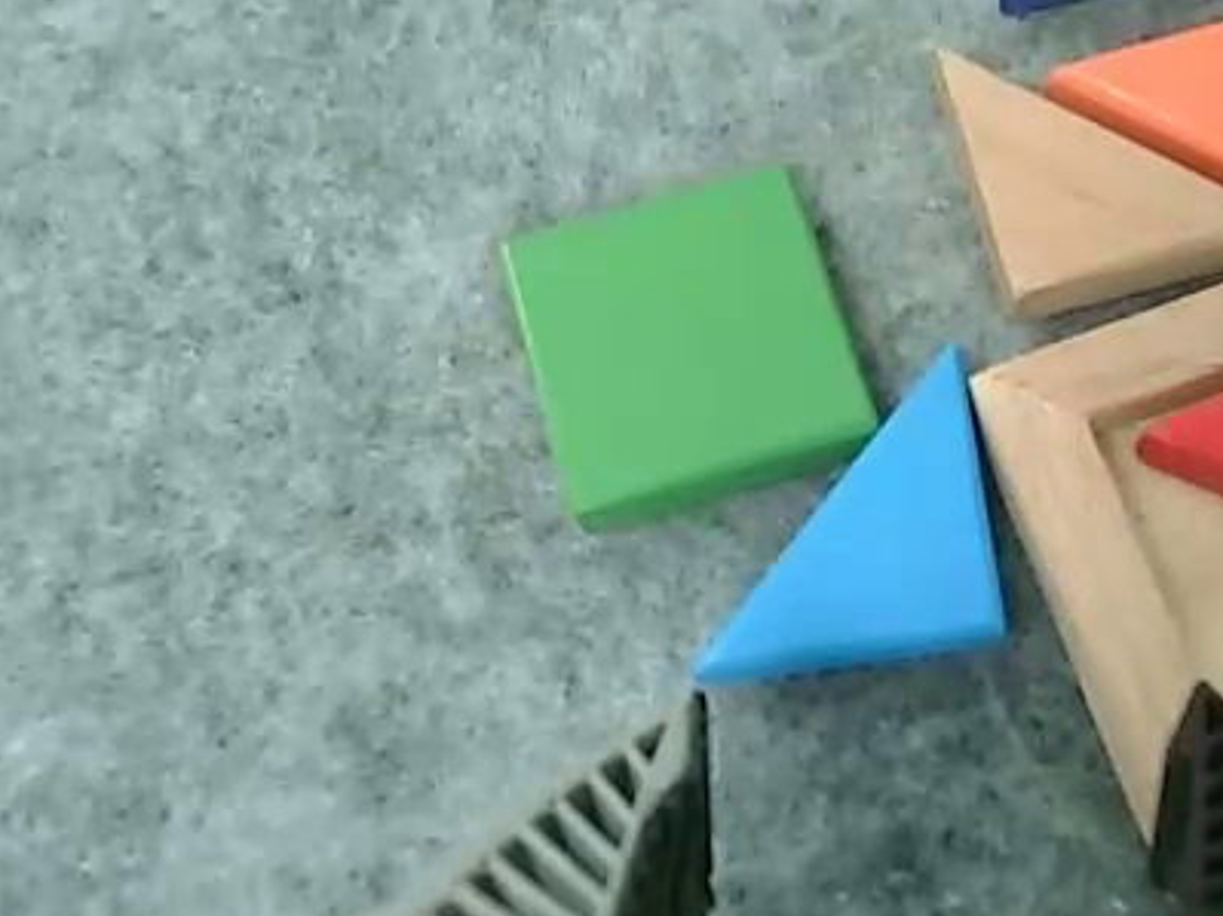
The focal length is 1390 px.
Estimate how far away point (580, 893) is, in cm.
9.8
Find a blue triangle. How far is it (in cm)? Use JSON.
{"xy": [890, 577], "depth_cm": 13.1}
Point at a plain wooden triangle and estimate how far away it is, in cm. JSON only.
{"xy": [1092, 219], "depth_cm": 14.7}
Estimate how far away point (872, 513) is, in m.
0.133
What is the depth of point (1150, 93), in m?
0.153
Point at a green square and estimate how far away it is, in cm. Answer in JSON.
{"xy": [678, 317], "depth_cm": 14.1}
